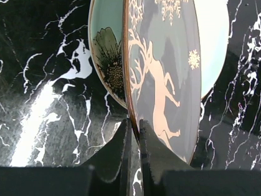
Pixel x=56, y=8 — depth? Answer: 9.0 in
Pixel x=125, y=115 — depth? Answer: 11.5 in
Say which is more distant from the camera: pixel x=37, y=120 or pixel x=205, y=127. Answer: Pixel x=205, y=127
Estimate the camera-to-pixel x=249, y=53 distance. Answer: 15.3 in
